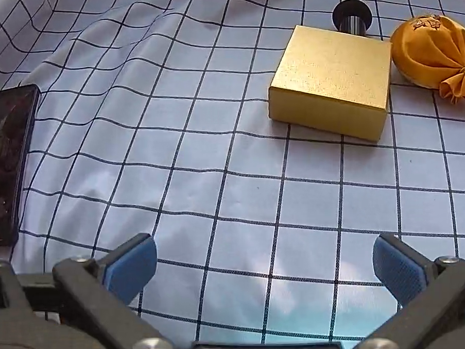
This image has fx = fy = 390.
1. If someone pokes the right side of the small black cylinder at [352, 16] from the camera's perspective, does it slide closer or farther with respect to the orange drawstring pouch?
farther
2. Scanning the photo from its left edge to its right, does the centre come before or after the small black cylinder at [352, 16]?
before
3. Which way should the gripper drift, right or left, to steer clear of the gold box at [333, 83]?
left
